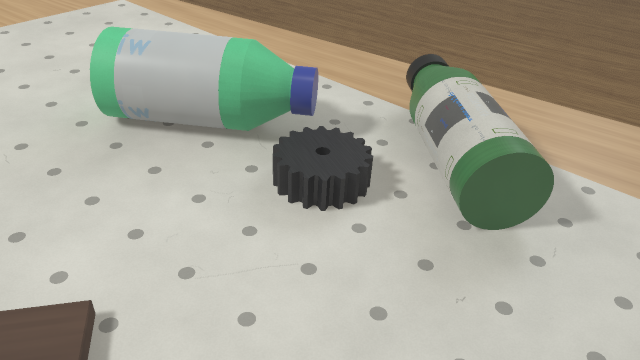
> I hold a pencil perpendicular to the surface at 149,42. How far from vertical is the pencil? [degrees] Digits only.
20
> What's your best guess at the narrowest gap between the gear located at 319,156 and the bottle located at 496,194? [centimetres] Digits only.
3
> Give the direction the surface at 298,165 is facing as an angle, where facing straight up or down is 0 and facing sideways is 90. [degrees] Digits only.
0
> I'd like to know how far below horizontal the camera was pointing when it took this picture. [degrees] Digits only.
35
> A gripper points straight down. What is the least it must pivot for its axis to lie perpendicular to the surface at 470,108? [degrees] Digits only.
17
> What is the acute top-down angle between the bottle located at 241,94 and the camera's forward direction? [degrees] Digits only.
84
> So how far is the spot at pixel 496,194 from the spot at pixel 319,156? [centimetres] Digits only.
9
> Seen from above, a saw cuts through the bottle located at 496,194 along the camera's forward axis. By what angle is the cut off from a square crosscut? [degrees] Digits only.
84
